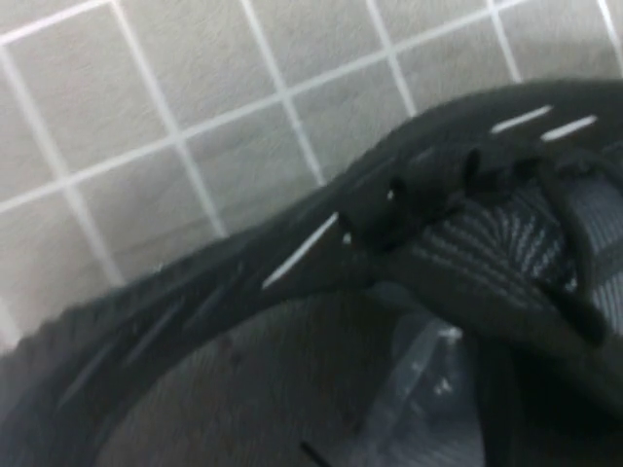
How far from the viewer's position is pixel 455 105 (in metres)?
0.20

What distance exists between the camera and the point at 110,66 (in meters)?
0.19

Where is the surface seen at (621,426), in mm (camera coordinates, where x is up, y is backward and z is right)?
(-24, -76, 41)

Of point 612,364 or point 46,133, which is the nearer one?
point 612,364

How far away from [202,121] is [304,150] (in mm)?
36

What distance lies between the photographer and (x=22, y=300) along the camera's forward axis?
200 millimetres

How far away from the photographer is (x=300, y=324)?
0.631 feet

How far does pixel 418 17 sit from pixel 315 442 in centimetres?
14.8

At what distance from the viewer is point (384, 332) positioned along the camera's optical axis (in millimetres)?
194

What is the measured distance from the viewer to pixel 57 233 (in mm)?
199

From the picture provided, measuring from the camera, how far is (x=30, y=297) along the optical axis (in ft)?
0.66

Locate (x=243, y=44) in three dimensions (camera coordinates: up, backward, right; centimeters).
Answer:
(6.6, -19.8, -2.0)

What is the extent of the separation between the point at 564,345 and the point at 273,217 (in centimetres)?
12.3

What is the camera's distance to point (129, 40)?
194 millimetres

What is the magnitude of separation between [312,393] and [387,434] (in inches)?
1.10

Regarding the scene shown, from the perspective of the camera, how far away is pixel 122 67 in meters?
0.19

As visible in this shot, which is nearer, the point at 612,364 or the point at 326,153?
the point at 612,364

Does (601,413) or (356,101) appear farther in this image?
(356,101)

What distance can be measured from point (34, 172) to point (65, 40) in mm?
44

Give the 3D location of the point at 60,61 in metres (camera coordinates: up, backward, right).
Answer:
(0.058, -0.192, -0.079)

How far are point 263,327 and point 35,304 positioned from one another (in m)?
0.08
